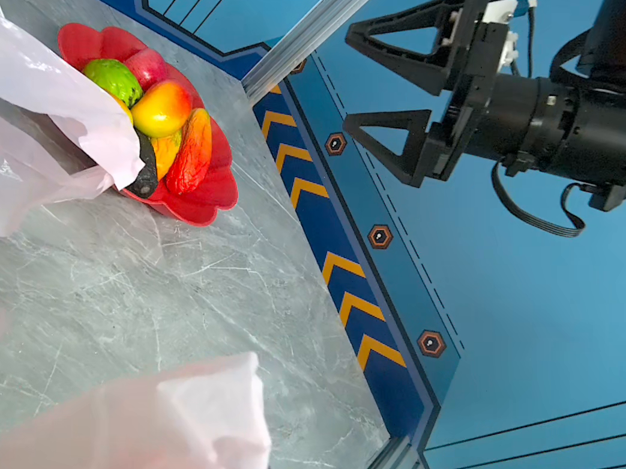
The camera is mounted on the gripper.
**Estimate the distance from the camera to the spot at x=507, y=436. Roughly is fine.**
Relative to the camera, the spot at x=507, y=436 sits at a depth of 0.68 meters.

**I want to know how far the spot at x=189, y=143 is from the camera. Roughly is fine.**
The spot at x=189, y=143 is at a depth of 0.49 meters.

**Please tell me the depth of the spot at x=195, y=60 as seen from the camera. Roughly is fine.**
The spot at x=195, y=60 sits 0.72 meters from the camera.

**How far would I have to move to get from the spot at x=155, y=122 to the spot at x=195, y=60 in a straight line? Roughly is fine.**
The estimated distance from the spot at x=195, y=60 to the spot at x=155, y=122 is 0.35 meters.

